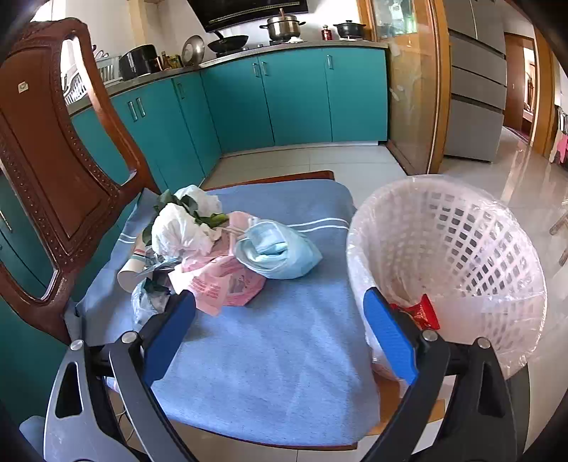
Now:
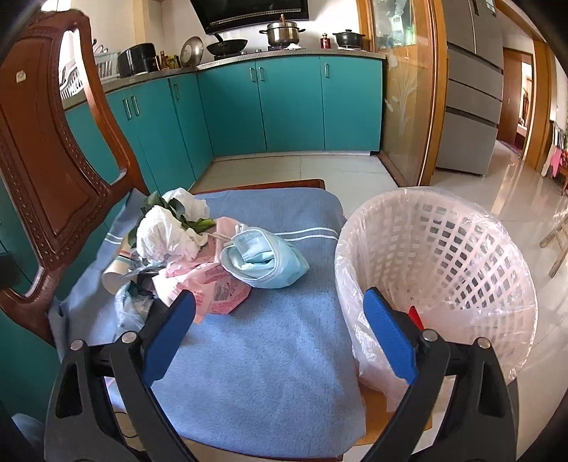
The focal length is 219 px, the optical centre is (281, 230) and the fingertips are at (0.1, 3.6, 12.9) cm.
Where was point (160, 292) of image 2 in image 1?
[176, 287]
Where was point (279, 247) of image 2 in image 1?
[292, 238]
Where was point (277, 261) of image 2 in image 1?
[290, 252]
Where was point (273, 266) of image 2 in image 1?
[287, 257]
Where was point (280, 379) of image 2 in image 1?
[296, 368]
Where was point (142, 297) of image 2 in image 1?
[158, 294]
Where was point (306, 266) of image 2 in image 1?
[319, 256]
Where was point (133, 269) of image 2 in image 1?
[149, 266]
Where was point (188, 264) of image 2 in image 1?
[203, 258]
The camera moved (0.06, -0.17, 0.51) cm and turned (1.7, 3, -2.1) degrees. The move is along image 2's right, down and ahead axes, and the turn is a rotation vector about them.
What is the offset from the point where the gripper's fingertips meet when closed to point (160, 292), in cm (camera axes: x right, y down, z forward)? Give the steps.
Same point in image 1: (176, 287)
Lens distortion: too large to triangulate
Depth by eye ≈ 18.5 cm
Right of the camera ≈ -11.8 cm
Down from the camera ≈ 6.1 cm
Offset = (right, down, depth) - fingertips = (-11.8, 6.1, 18.5) - (0.1, 3.6, 12.9) = (-11.9, 2.5, 5.6) cm
Would closing now pinch that exact spot? no
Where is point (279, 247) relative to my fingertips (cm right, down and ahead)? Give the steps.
Same point in image 1: (292, 238)
Lens distortion: small
Without the rotation = (292, 238) rotated by (-1.7, -3, 2.1) degrees = (280, 245)
Disparity in y = 245 - 247 = -2 px, too small to triangulate
Depth by eye ≈ 20.8 cm
Right of the camera = (x - centre x) × depth / focal length = (279 - 281) × 20.8 / 219 = -0.2 cm
Down from the camera = (y - centre y) × depth / focal length = (247 - 230) × 20.8 / 219 = 1.6 cm
Offset = (right, down, depth) - fingertips = (-0.2, 1.6, 20.8) - (0.1, 3.6, 12.9) = (-0.3, -2.0, 7.9) cm
Would closing now pinch that exact spot? no
